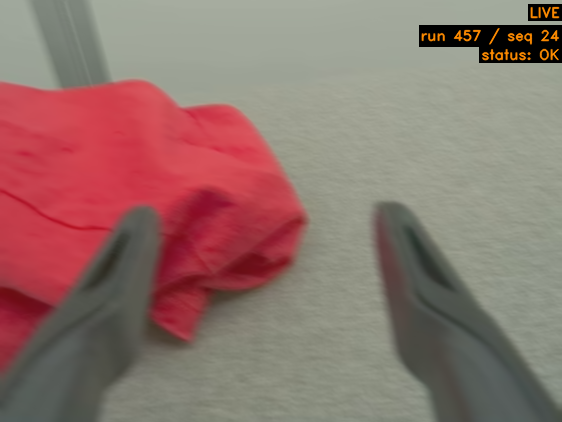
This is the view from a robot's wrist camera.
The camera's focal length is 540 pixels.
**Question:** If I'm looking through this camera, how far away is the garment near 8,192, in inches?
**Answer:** 7.8in

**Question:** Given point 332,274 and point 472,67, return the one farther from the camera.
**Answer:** Point 472,67

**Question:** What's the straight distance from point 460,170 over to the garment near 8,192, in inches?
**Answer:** 9.3in

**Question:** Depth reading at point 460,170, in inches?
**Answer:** 12.3in

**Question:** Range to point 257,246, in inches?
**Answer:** 8.9in

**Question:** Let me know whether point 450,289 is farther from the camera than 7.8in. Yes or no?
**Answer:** No

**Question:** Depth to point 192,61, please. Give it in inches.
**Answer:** 29.4in

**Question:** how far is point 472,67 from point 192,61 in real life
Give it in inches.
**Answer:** 16.4in

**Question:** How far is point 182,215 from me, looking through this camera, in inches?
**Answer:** 7.9in

